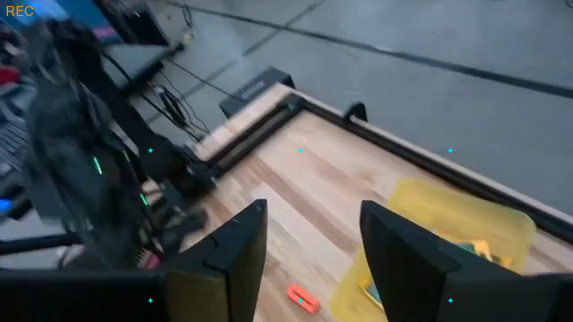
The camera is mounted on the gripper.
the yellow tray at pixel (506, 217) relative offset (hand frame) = Right by 0.312 m, down by 0.170 m, forward by 0.274 m.
